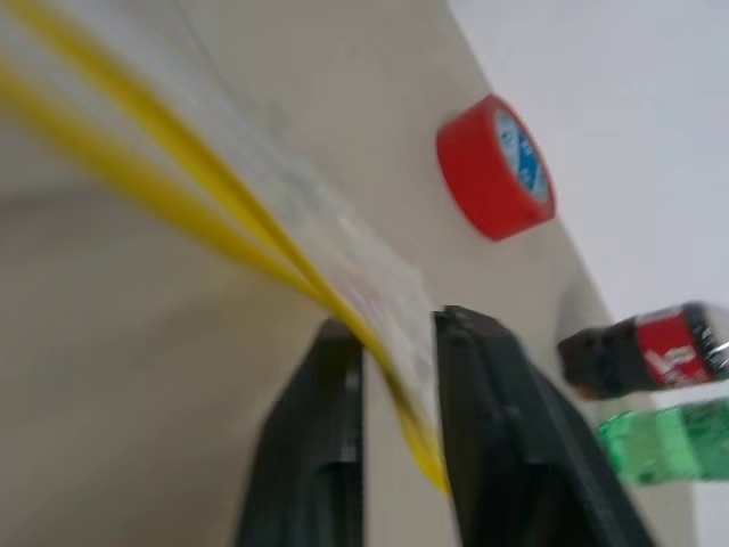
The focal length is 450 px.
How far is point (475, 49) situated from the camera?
539 mm

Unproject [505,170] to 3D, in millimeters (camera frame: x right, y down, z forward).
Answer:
(109, -77, 331)

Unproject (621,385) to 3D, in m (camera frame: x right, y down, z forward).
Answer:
(0.210, 0.089, 0.353)

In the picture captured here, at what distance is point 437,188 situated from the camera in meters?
0.34

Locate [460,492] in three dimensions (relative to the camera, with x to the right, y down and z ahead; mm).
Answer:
(17, 36, 72)

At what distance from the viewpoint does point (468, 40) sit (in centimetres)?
53.3

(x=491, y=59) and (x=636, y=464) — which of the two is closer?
(x=636, y=464)

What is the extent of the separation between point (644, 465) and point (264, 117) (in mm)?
391

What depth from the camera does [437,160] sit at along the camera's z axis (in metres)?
0.36

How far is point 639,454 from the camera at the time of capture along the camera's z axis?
1.195ft

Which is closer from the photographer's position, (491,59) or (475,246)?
(475,246)

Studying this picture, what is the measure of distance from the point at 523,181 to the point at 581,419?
0.31 m

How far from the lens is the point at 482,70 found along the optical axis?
1.757 ft

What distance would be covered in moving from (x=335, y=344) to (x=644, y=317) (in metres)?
0.36

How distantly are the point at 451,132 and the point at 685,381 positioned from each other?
0.840ft

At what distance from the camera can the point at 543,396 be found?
2.56 inches

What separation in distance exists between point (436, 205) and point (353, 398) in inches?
10.80

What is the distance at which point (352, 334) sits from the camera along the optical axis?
0.264 ft

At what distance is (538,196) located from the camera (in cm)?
35.7

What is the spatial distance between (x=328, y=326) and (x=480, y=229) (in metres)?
0.29
